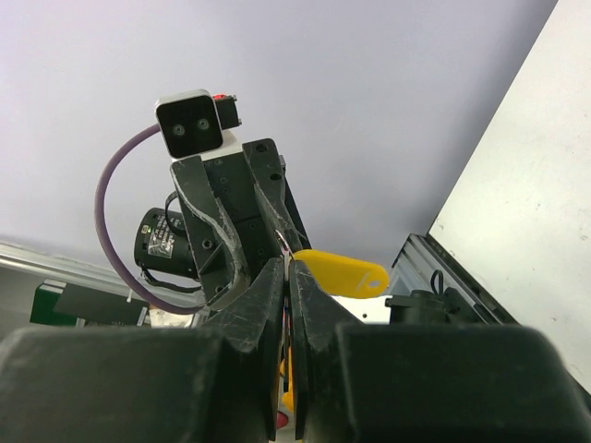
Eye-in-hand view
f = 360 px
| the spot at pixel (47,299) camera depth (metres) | 2.669 |
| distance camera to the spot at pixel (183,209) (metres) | 0.230 |
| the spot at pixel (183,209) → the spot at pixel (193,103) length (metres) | 0.081 |
